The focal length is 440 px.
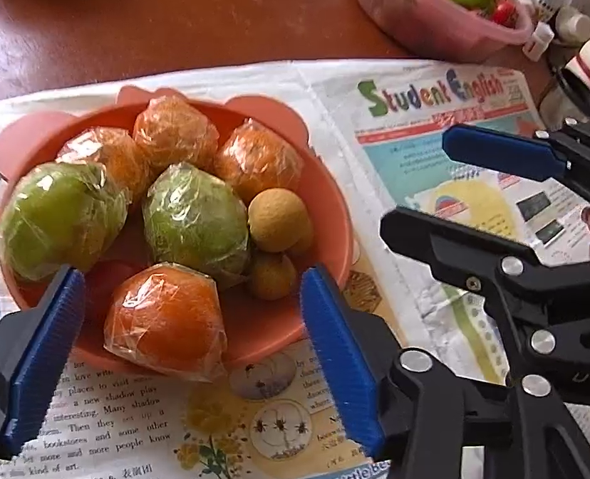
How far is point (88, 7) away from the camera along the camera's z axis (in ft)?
0.859

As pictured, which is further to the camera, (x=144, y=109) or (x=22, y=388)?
(x=144, y=109)

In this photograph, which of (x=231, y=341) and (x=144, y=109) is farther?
(x=144, y=109)

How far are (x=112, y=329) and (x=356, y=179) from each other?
0.175 m

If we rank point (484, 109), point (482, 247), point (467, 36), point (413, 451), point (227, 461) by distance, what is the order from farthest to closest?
point (484, 109) > point (467, 36) > point (227, 461) > point (482, 247) > point (413, 451)

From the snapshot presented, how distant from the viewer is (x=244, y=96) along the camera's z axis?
230 millimetres

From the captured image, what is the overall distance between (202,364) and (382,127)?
218mm

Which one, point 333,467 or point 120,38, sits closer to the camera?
point 333,467

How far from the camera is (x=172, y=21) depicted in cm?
28.3

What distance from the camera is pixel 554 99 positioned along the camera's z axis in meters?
0.383

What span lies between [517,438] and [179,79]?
0.844ft

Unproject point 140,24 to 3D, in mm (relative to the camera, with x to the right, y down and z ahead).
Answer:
(-106, -152, 270)

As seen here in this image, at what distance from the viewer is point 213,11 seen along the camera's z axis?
0.999 feet

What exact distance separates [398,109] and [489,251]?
20.6cm

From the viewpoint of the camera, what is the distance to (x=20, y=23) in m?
0.233

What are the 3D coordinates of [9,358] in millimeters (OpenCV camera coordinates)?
(-55, 26, 72)

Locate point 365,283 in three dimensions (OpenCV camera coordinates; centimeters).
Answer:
(3.8, 2.4, 23.1)

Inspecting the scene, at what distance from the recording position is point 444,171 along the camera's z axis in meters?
0.300

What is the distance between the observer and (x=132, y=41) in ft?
0.849

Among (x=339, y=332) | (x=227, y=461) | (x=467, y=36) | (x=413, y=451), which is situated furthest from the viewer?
(x=467, y=36)

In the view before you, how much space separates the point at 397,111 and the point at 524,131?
0.162m

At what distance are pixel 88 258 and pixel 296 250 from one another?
9.8cm

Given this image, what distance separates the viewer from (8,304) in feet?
0.516
